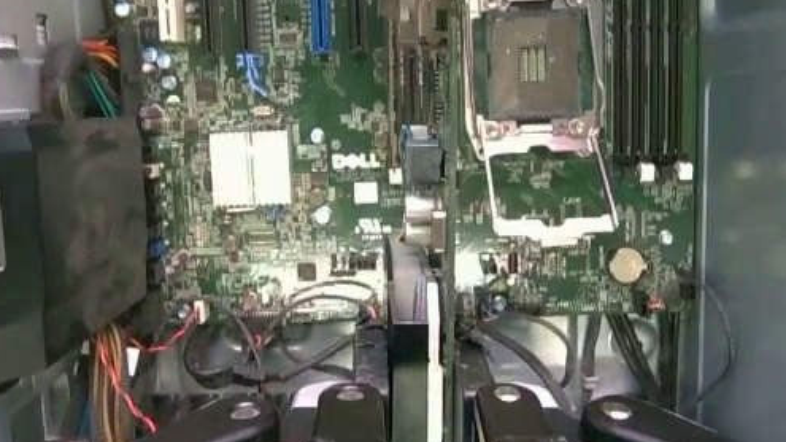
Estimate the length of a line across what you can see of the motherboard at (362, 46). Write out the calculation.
Physical span ≈ 30.5 cm
Edges: (139, 54), (695, 36)
Apparent span = √((695 - 139)² + (54 - 36)²) = 556 px
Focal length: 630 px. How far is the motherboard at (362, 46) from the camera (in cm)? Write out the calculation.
Distance from the camera = focal length · physical span / apparent span = 630 · 30.5 / 556 = 34.6 cm
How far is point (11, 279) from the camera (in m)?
0.234
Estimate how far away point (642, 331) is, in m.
0.373
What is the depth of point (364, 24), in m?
0.342
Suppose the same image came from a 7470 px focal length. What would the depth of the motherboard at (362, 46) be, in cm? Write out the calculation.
Distance from the camera = focal length · physical span / apparent span = 7470 · 30.5 / 556 = 409.8 cm
